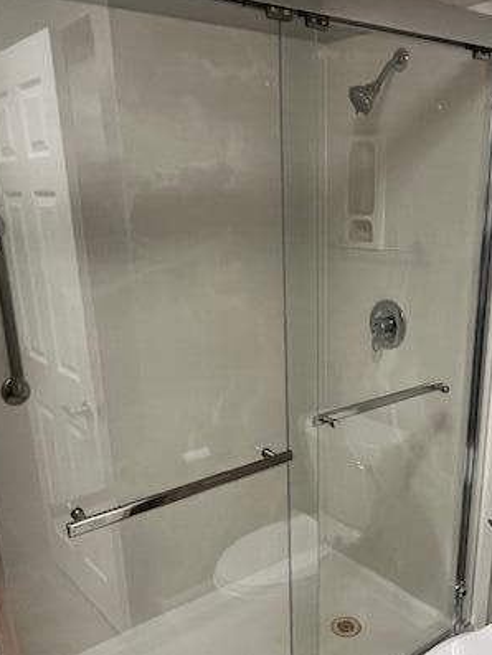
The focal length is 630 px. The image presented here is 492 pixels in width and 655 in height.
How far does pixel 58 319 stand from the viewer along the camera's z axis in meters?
1.83

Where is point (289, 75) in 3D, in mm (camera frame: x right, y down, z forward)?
(118, -647, 1716)

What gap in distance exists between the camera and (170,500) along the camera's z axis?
5.63 feet

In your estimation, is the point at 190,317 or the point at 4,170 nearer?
the point at 4,170

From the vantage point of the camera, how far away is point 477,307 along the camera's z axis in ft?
5.98

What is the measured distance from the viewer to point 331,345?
1.95 m

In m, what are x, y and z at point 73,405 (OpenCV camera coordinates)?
(-0.50, 0.23, 1.87)

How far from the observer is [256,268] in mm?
2132

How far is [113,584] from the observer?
2018 mm

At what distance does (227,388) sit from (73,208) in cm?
74

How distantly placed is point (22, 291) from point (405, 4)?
1.18m

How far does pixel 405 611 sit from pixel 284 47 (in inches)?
69.5

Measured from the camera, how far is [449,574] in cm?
200

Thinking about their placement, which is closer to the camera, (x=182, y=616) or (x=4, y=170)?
(x=4, y=170)

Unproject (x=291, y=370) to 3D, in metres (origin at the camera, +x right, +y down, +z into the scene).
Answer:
(0.14, 0.13, 1.86)

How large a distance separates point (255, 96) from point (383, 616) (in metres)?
1.74

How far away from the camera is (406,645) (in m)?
1.93

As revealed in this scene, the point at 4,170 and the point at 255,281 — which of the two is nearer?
the point at 4,170

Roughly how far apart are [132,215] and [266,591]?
1293mm

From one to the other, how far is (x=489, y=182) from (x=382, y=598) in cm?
140

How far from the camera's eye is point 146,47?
185 centimetres
